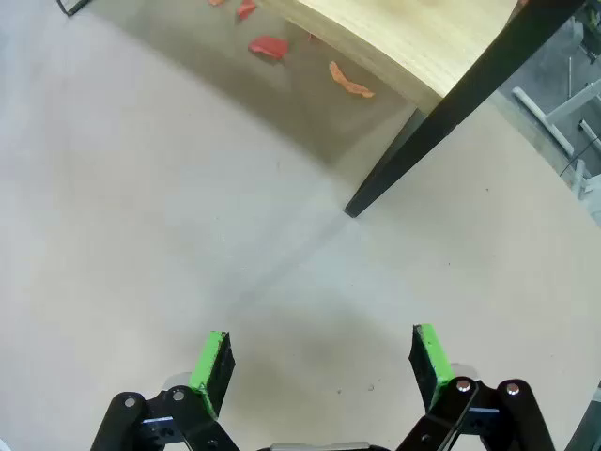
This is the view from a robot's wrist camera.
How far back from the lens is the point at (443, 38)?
The point at (443, 38) appears at a camera distance of 116 mm.
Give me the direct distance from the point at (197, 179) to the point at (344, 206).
Measured point to point, the point at (197, 179) and the point at (344, 206) are 119 mm apart.
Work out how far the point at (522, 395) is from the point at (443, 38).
The real-world distance between the point at (522, 395) and the point at (443, 38) is approximately 135 mm.
